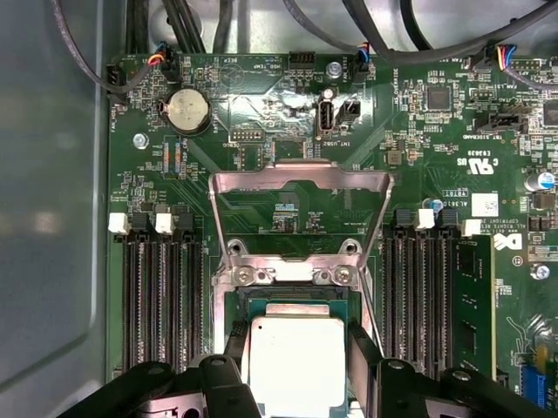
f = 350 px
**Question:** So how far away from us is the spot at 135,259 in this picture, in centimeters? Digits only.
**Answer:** 16.2

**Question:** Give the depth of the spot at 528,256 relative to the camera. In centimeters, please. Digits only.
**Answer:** 16.8

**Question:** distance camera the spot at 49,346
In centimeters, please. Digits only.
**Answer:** 12.8

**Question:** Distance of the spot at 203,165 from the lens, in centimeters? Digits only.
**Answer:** 16.8

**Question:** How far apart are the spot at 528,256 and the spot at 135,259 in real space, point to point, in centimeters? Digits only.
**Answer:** 19.0

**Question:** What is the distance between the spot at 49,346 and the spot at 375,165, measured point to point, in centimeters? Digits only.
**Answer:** 15.8

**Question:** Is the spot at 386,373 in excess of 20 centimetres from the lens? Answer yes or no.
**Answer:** no

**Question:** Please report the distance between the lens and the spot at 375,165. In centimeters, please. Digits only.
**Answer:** 16.9

